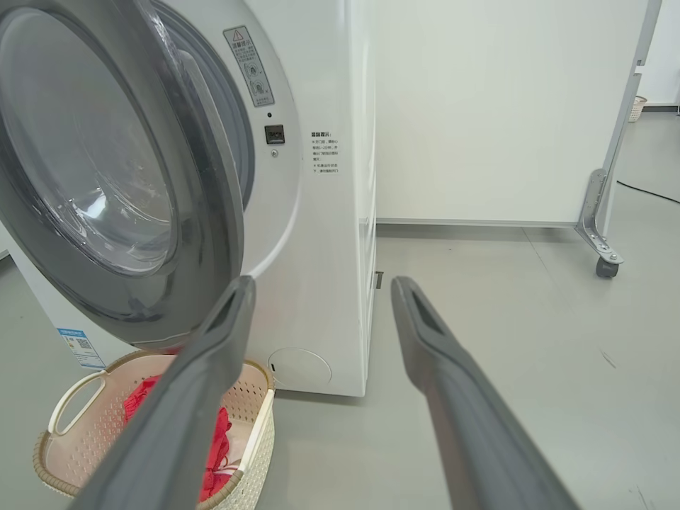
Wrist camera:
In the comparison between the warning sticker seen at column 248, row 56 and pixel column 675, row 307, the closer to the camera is the warning sticker seen at column 248, row 56.
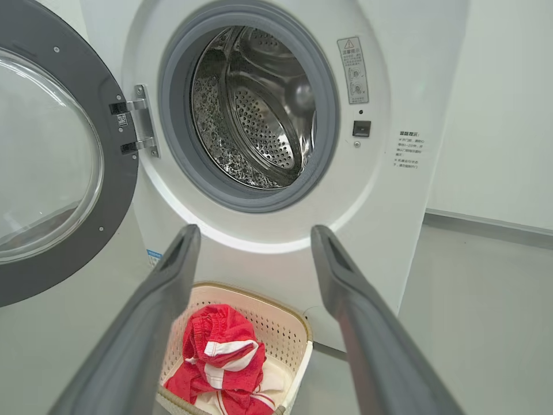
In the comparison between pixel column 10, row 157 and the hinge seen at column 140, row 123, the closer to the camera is pixel column 10, row 157.
